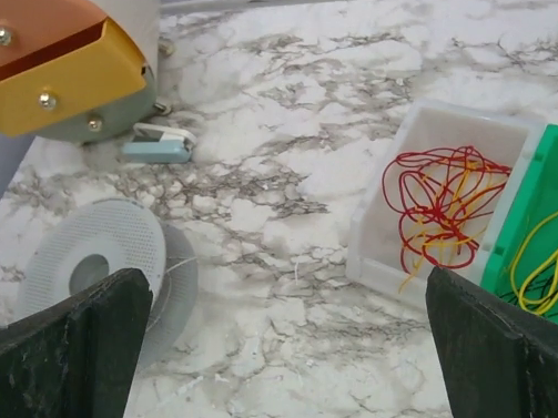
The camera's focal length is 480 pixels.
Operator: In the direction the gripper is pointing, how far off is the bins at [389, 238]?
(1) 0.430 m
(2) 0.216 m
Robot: 2
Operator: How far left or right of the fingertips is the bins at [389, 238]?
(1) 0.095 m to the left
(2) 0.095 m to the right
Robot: 2
